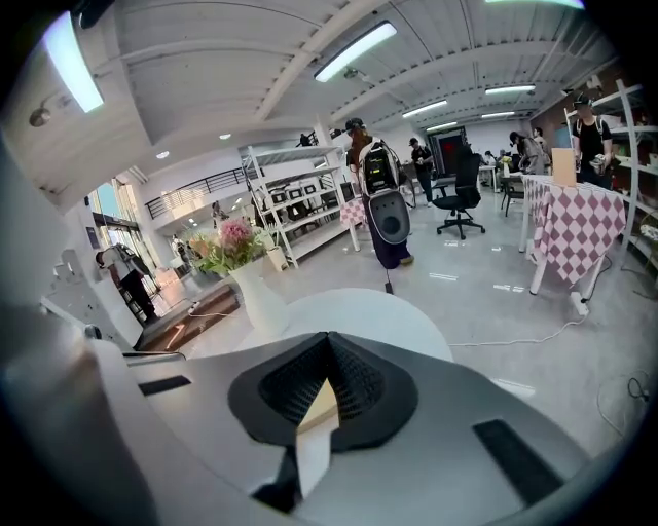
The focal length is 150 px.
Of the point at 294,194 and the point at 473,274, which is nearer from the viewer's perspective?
the point at 473,274

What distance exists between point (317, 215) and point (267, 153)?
4.154 feet

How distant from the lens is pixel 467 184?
1.48m

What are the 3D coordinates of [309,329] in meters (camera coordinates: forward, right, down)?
(0.355, -0.057, 0.165)

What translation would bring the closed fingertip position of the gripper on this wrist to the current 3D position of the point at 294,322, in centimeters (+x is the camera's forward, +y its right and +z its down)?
(28.9, -9.8, 11.1)

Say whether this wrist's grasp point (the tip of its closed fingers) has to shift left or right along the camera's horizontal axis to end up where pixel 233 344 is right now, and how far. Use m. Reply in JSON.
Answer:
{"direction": "left", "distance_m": 0.947}

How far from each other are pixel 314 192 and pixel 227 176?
6.28 m

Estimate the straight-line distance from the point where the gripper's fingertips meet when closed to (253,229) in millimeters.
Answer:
290

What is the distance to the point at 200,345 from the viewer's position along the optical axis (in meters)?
1.29

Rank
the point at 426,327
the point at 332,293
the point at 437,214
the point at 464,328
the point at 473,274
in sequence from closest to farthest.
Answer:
the point at 426,327, the point at 332,293, the point at 464,328, the point at 473,274, the point at 437,214

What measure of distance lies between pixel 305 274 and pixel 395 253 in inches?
47.42

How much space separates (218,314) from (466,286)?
2.69m

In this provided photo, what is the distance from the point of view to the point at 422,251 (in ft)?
5.72

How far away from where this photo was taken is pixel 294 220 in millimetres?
3268

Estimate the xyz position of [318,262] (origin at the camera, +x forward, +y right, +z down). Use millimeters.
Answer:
(2382, -237, 21)

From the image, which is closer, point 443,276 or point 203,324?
point 443,276

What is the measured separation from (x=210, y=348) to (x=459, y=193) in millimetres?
3473

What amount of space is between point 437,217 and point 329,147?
8.064 feet

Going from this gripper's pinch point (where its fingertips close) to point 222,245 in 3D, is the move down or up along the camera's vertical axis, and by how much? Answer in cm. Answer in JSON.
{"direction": "up", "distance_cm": 8.6}

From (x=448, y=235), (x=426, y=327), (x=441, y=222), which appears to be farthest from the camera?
(x=441, y=222)

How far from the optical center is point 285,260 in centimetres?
256.7

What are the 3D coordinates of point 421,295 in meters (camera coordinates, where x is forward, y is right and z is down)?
(1.166, 0.720, 0.282)

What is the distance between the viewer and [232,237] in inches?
11.07

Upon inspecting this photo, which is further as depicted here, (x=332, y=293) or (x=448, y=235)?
(x=448, y=235)

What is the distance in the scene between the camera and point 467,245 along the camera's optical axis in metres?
1.50

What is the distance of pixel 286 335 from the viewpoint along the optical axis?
14.09 inches

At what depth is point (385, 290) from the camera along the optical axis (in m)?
1.38
